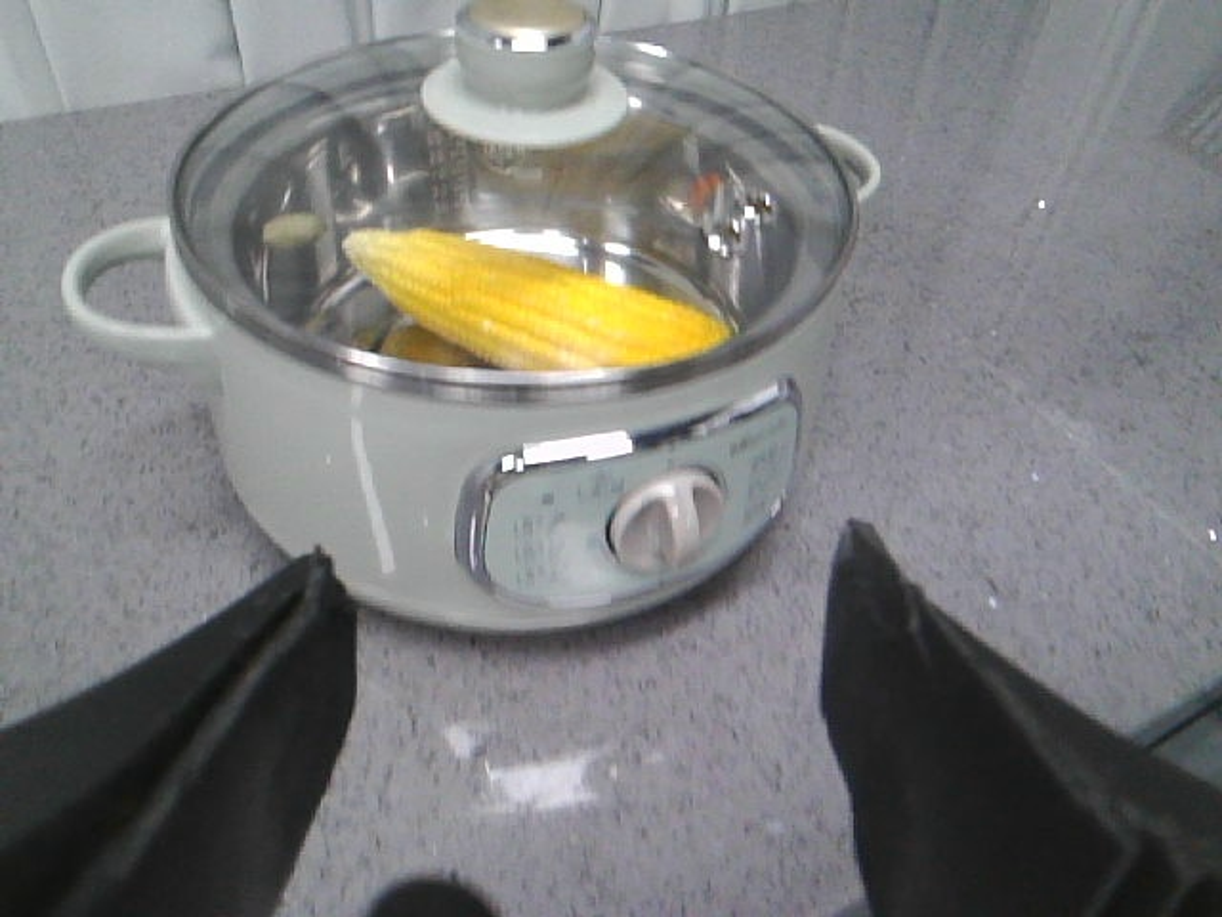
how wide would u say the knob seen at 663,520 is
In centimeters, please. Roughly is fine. 4 centimetres.
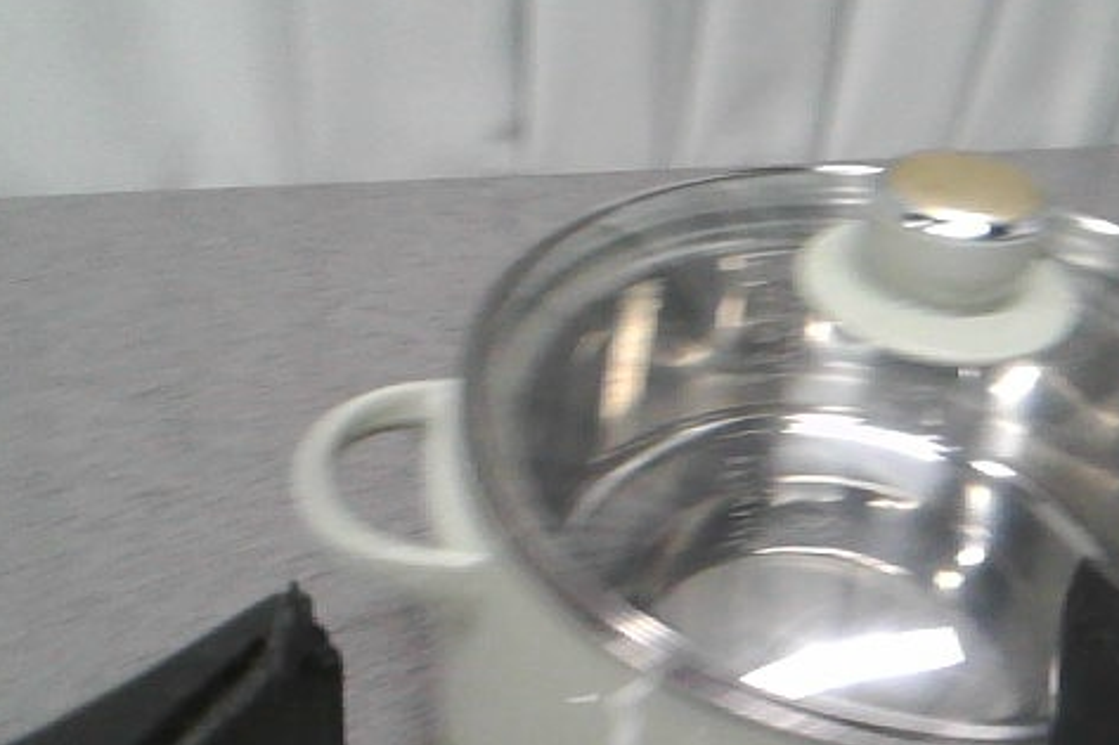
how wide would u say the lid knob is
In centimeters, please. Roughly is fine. 4 centimetres.
